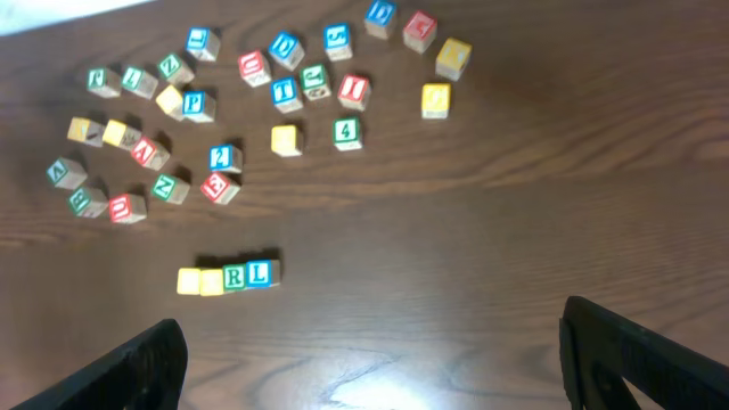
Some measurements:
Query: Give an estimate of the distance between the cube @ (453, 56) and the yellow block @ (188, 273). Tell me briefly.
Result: Looks like 16.3 inches.
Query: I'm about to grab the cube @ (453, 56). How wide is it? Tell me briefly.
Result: Roughly 1.3 inches.
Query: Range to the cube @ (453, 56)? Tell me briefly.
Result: Somewhere near 17.0 inches.
